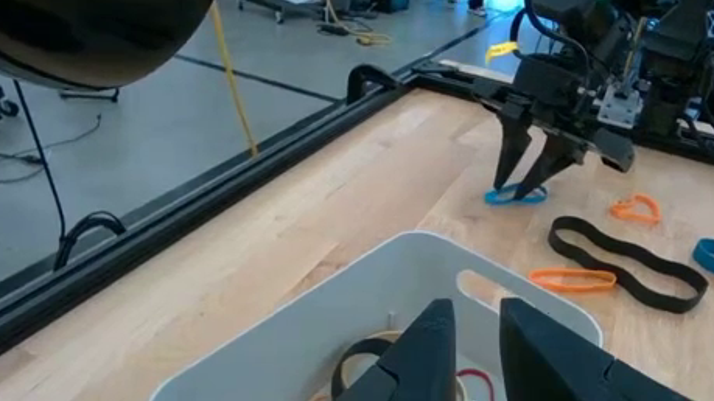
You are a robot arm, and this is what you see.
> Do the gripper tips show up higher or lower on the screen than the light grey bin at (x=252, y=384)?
In the image, the gripper tips appear higher than the light grey bin at (x=252, y=384).
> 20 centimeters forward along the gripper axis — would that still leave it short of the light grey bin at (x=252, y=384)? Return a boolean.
false
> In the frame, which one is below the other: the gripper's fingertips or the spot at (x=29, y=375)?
The spot at (x=29, y=375) appears below the gripper's fingertips in the frame.
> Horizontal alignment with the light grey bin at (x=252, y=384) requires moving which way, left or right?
The light grey bin at (x=252, y=384)? left.
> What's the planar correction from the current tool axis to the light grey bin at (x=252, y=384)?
Go 9.8 centimeters to the left and 10.6 centimeters down.
